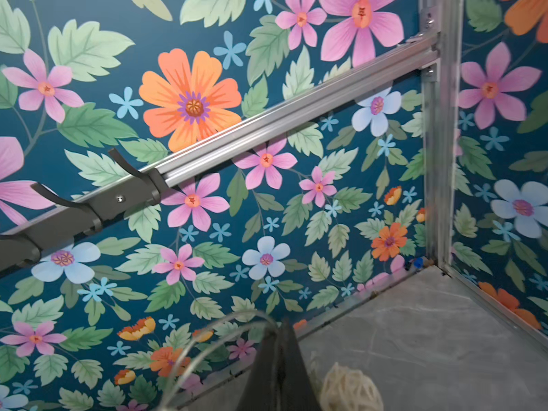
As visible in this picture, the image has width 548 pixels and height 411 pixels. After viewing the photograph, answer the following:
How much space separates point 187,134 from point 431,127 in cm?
38.7

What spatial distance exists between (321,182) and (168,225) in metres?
0.245

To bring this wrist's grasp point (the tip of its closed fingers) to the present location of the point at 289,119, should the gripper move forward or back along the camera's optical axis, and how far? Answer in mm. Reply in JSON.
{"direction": "forward", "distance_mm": 198}

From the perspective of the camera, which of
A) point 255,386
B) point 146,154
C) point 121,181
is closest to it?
point 255,386

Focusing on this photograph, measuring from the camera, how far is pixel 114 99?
25.5 cm

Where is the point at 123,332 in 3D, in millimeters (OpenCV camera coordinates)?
(-258, 202, 397)

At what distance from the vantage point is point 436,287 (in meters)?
0.472

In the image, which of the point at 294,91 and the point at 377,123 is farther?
the point at 377,123

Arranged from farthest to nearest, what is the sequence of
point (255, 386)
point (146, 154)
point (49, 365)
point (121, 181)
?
point (49, 365), point (146, 154), point (121, 181), point (255, 386)

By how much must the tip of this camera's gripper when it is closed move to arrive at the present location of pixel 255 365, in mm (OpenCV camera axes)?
(-6, -3, -25)

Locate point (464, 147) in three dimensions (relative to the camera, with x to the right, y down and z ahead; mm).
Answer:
(316, -90, 383)

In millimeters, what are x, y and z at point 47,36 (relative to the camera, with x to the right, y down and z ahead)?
(-223, -155, 220)

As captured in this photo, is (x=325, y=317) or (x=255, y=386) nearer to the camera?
(x=255, y=386)

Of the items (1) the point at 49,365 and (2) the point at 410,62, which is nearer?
(2) the point at 410,62

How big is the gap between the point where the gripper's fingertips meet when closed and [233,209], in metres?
0.272

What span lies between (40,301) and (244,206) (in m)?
0.326

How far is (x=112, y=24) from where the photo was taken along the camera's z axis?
8.97 inches

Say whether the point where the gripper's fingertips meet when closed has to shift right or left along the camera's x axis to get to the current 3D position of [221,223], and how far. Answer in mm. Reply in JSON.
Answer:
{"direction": "left", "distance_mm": 82}

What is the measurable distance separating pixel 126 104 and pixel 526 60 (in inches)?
18.63

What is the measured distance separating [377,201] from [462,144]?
0.157m

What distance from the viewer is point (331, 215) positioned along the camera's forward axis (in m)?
0.410

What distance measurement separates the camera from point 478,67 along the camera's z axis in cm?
31.4

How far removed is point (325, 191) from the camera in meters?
0.387

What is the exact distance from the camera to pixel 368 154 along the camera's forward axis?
0.378 m

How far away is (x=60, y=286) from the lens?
0.337 m

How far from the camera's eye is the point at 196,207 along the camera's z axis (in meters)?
0.341

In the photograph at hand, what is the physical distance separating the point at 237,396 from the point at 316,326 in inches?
18.88
